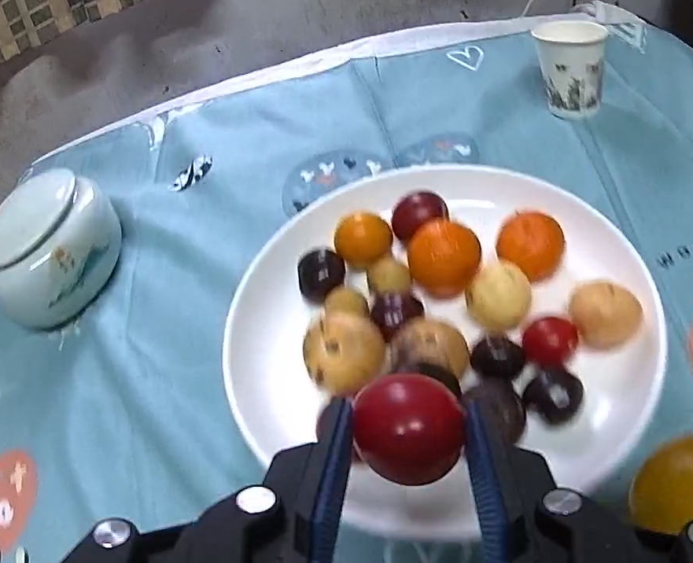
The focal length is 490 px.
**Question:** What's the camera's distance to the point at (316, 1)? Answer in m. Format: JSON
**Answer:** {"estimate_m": 0.893}

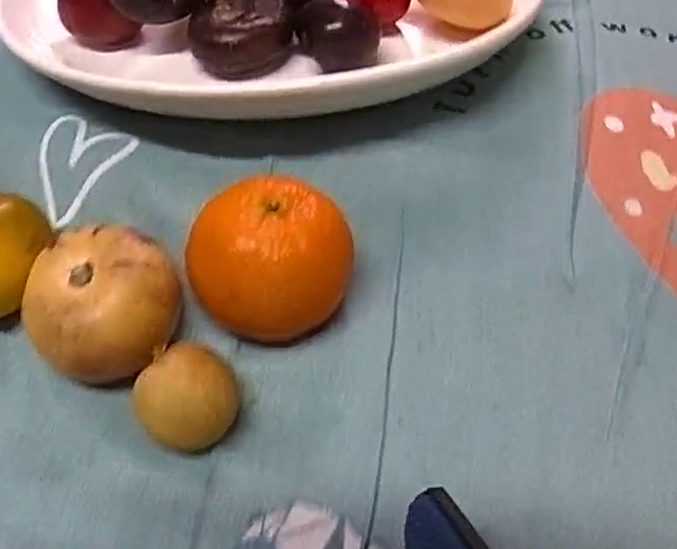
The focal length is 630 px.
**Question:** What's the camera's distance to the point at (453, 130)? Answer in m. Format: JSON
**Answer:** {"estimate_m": 0.222}

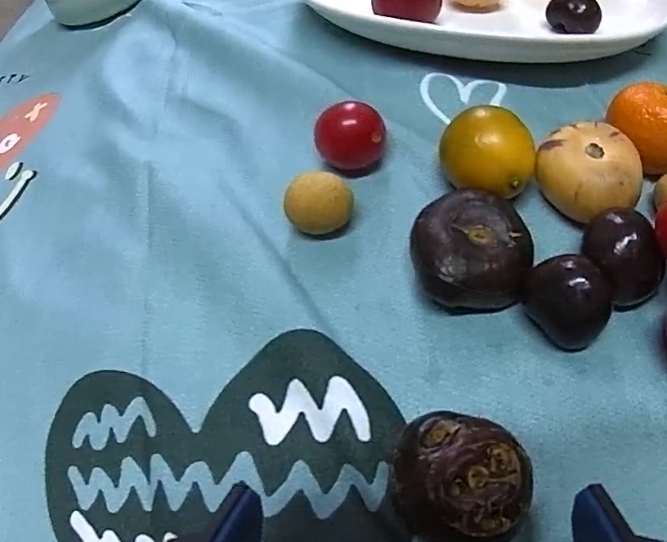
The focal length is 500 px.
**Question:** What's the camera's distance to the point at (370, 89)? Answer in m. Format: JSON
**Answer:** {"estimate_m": 0.242}

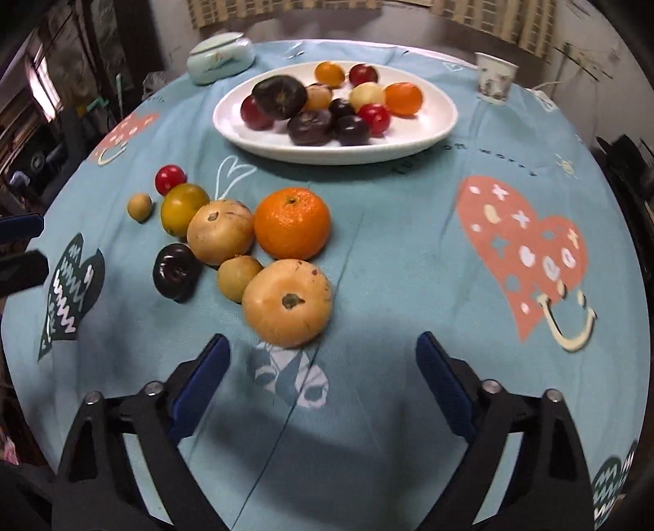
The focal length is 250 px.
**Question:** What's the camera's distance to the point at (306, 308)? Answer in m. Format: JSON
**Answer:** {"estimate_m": 0.115}

